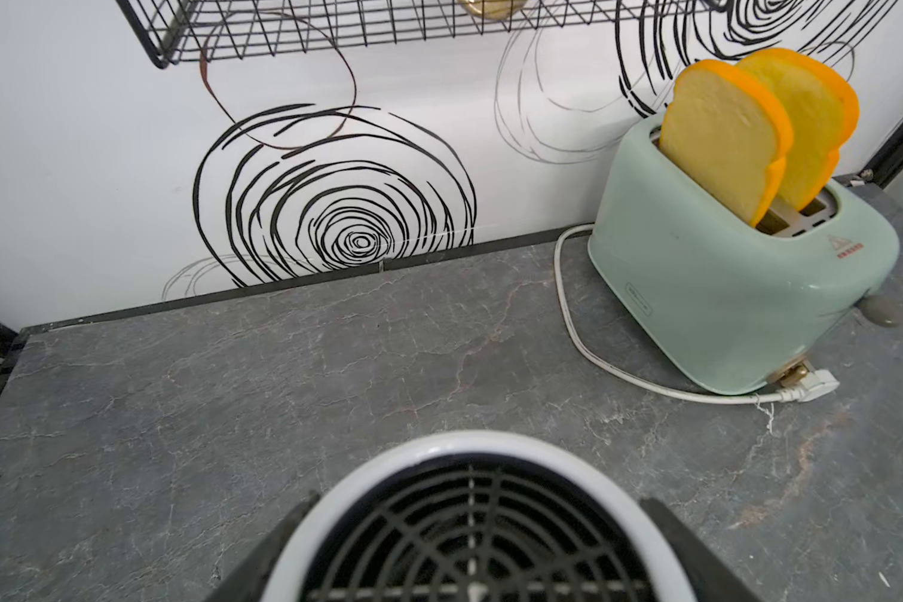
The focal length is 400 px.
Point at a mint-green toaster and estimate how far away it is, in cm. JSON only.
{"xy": [731, 292], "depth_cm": 31.5}
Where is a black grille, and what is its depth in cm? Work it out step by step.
Location: (476, 553)
Edges: (318, 551), (633, 551)
Span in the image = 633 - 318 = 315 px
True span ~ 5.5 cm
Depth = focal length * true span / span in the image = 400 * 5.5 / 315 = 7.0 cm
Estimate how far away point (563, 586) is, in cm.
6.5
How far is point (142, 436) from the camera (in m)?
0.389
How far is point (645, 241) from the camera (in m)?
0.379
